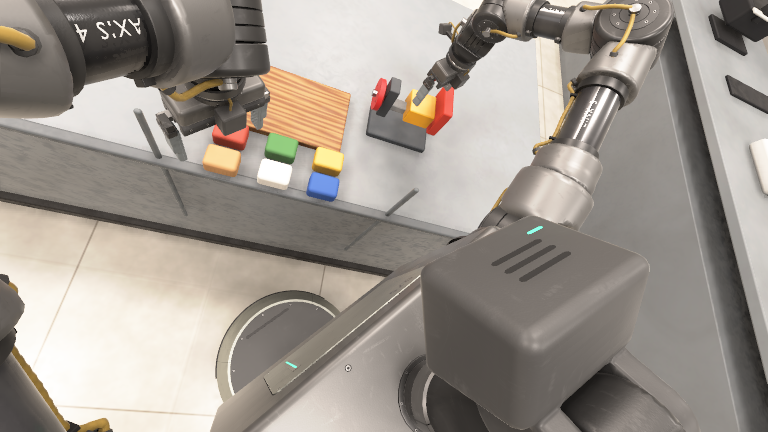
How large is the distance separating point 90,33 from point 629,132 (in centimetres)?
277.6

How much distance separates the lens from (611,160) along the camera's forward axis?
237.2 cm

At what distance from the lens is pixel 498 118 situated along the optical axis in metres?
1.340

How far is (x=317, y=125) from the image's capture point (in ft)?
3.379

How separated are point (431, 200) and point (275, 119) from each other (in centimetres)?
52.0

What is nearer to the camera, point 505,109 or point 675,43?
point 505,109

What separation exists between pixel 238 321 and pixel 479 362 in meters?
1.446

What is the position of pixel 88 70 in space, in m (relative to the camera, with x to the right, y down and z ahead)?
(-0.153, -0.075, 0.184)

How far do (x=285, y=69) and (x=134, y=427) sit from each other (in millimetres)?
1450

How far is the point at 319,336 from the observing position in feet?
1.510

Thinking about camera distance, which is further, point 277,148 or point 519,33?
point 277,148

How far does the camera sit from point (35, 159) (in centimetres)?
104.2

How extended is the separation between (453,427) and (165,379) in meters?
1.598

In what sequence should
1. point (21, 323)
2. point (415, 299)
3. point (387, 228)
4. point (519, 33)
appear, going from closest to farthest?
1. point (415, 299)
2. point (519, 33)
3. point (387, 228)
4. point (21, 323)

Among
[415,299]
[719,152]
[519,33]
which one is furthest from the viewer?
[719,152]

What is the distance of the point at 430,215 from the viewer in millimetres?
1099

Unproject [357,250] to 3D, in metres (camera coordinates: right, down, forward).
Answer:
(-0.117, 0.152, 1.557)

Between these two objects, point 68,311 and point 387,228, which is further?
point 68,311

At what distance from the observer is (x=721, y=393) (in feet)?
5.125

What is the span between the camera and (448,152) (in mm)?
1202

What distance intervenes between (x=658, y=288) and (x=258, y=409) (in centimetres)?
226.9

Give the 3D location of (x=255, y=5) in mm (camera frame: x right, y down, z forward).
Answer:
(-98, -161, 271)

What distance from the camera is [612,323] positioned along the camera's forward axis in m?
0.158
